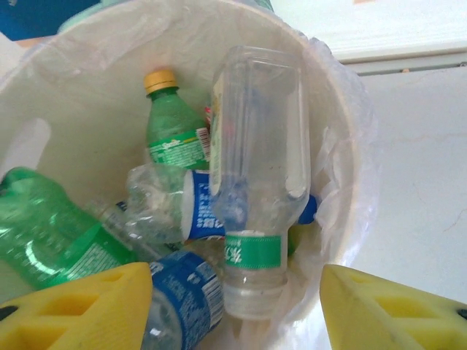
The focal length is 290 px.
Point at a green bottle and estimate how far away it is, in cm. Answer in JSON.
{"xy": [177, 138], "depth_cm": 25.1}
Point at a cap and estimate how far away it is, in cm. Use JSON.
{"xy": [159, 79], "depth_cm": 26.6}
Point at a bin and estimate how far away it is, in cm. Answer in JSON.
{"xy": [78, 82], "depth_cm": 24.3}
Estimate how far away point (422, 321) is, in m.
0.060
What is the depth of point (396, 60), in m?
0.499
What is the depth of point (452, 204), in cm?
41.1
